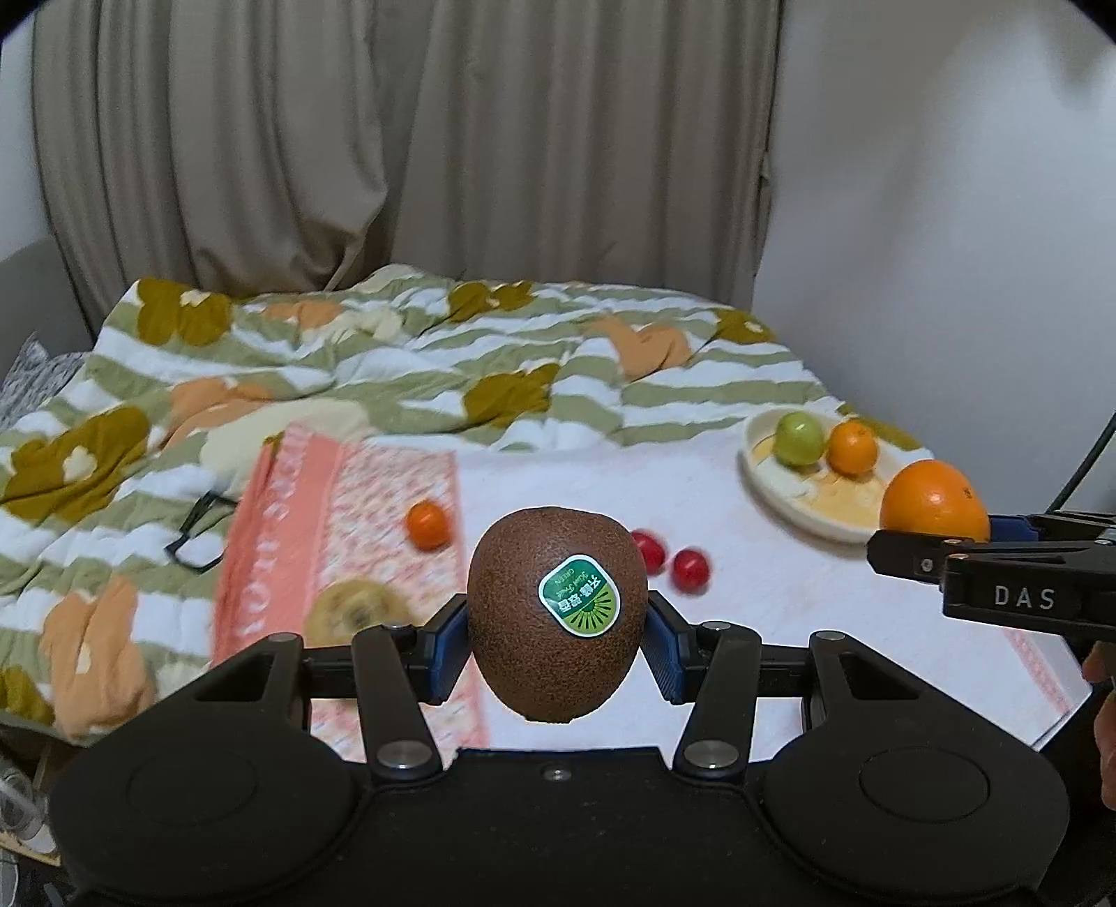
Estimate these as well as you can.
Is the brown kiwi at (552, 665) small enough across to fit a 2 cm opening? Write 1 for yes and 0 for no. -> 0
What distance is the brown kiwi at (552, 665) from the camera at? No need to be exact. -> About 12 cm
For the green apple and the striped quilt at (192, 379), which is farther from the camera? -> The striped quilt
